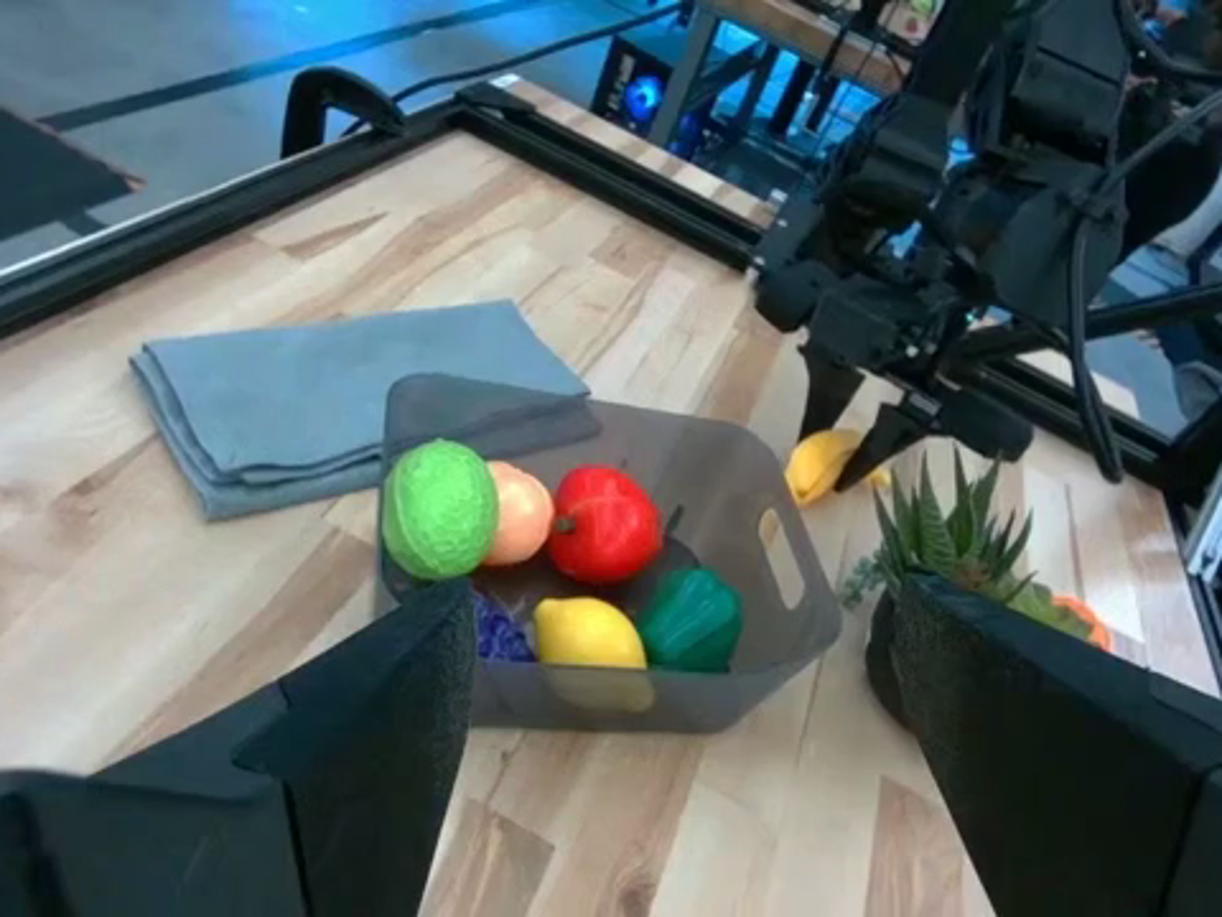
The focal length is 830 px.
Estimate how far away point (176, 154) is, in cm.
216.7
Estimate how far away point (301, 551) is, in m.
0.383
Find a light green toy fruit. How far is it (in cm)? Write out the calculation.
Position in the image: (439, 510)
Edge pixels: (383, 510), (497, 510)
Size in pixels = 497 - 383 = 114 px
Physical size ≈ 4.7 cm
Distance = focal length · physical size / size in pixels = 830 · 4.7 / 114 = 34.2 cm
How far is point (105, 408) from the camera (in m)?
0.403
